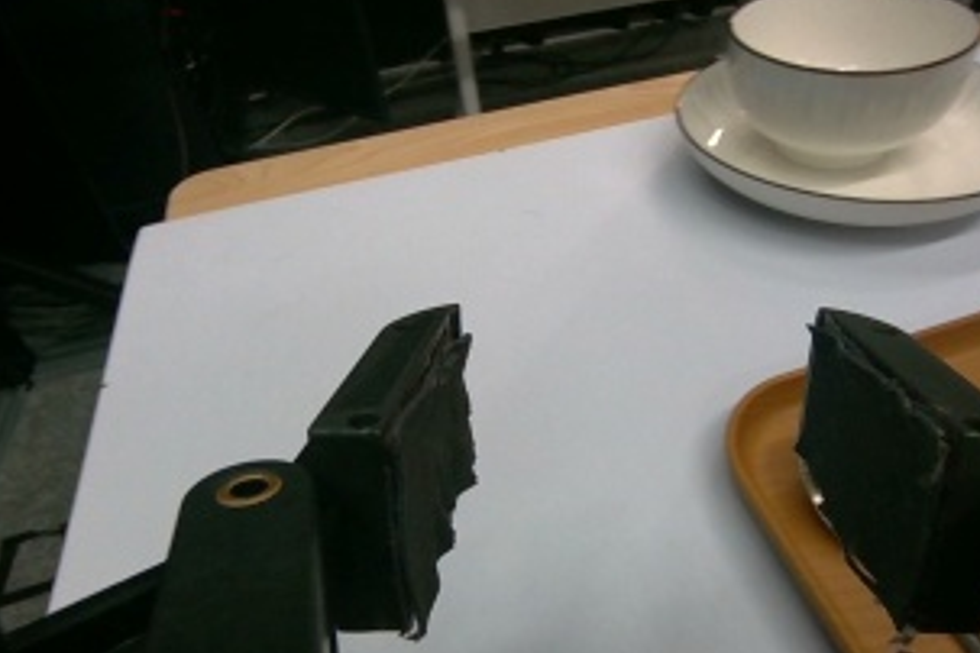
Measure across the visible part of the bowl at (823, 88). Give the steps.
Physical size ≈ 10.4 cm
Opposite edges: (729, 75), (968, 75)
Apparent size = 968 − 729 = 239 px
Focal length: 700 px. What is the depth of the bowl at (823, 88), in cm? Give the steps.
Depth = focal length × physical size / apparent size = 700 × 10.4 / 239 = 30.5 cm
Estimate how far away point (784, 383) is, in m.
0.244
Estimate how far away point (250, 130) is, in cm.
188.7
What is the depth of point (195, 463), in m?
0.256
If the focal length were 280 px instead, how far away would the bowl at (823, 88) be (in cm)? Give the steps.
Depth = focal length × physical size / apparent size = 280 × 10.4 / 239 = 12.2 cm
